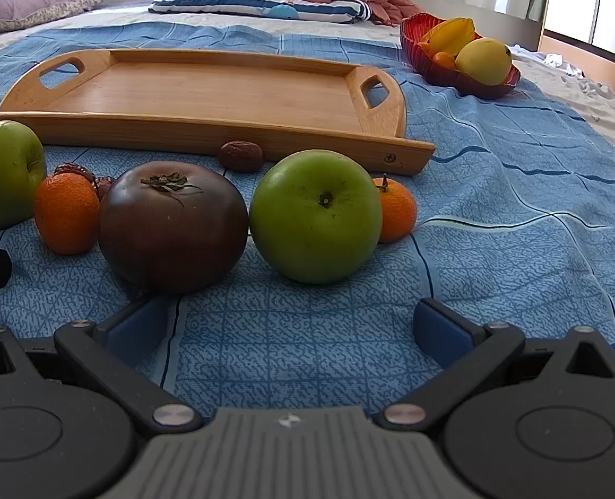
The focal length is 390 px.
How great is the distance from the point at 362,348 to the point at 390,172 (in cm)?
16.2

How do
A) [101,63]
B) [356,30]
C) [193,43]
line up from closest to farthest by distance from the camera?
1. [101,63]
2. [193,43]
3. [356,30]

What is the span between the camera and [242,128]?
0.820 feet

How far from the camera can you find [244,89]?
37.1 cm

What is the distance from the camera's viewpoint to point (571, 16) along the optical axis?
1.125 m

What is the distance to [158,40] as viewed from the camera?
562 mm

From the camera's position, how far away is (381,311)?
0.159 m

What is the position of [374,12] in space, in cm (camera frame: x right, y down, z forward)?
(25.2, -84.1, 122.2)

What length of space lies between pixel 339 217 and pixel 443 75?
0.476m

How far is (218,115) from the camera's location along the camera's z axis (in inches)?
12.20

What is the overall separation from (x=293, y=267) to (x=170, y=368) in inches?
2.45

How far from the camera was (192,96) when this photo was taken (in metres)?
0.343

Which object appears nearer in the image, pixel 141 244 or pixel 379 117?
pixel 141 244

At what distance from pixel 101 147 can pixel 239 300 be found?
18.7cm

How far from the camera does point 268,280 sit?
0.548 feet

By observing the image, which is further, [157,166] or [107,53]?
[107,53]

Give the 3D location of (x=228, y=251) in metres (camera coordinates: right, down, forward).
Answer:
(-0.030, 0.001, 0.152)

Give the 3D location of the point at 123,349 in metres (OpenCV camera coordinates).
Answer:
(-0.051, 0.029, 0.101)

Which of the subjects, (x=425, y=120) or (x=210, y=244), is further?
(x=425, y=120)

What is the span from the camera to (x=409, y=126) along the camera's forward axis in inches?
13.59

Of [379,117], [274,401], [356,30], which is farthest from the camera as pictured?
[356,30]

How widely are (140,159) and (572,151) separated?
432mm
